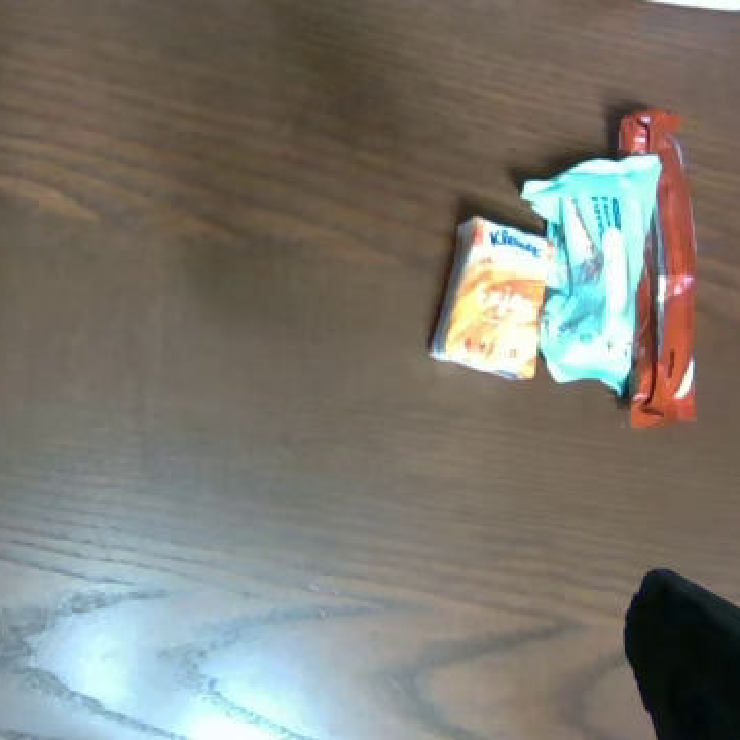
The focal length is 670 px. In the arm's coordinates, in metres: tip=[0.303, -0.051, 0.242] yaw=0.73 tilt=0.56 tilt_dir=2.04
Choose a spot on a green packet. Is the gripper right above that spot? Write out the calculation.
Green packet: at (597, 202)
Going straight down, the gripper lands at: (225, 477)
Offset right in the image: about 0.182 m
Offset up in the image: about 0.139 m
Image right, in the arm's axes = (cos(yaw), sin(yaw)) = (cos(0.73), sin(0.73)) = (0.745, 0.667)
Image up, in the arm's axes = (-sin(yaw), cos(yaw)) = (-0.667, 0.745)
Move = offset right * image right + offset up * image up = 0.182 * (0.745, 0.667) + 0.139 * (-0.667, 0.745) = (0.043, 0.225) m
Goal = tip + move = (0.303, -0.051) + (0.043, 0.225) = (0.346, 0.174) m
Distance to move = sqrt(0.043^2 + 0.225^2) = 0.229 m
Lined up (within 0.02 m)? 0.229 >= 0.02, so no
